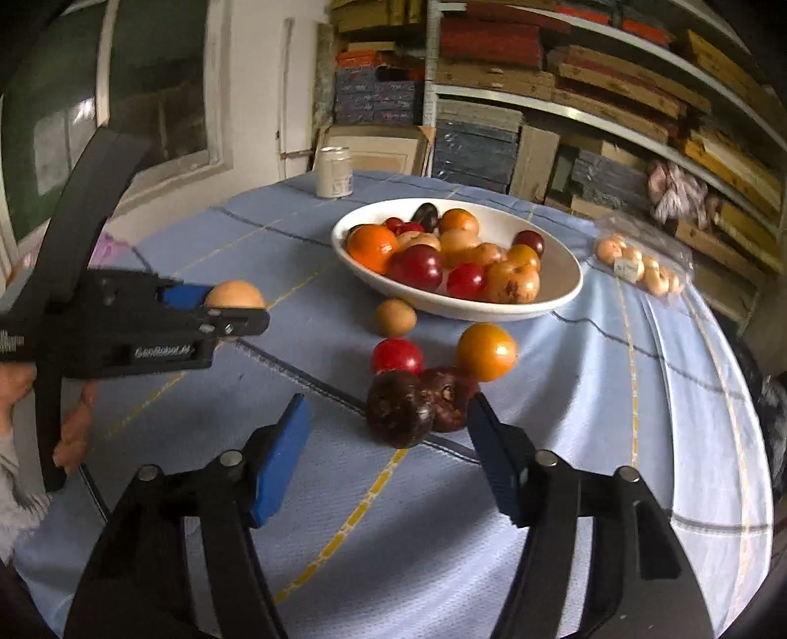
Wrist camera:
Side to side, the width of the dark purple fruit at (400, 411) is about 0.034 meters.
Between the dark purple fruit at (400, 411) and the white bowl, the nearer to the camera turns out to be the dark purple fruit.
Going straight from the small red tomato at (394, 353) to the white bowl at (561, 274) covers 0.210 meters.
